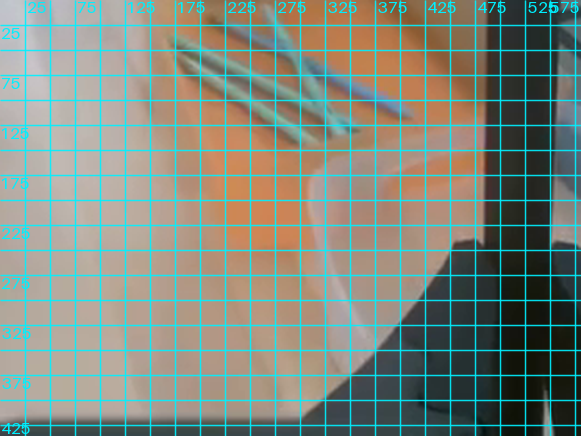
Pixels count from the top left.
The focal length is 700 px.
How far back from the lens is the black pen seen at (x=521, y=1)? 79 mm
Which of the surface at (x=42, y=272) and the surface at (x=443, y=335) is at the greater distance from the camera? the surface at (x=42, y=272)
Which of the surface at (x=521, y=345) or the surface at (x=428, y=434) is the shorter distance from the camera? the surface at (x=428, y=434)
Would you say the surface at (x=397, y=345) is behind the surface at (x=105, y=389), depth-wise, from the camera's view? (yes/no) no
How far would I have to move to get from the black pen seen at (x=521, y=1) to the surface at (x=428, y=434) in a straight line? 60 mm
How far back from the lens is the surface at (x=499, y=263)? 92 mm
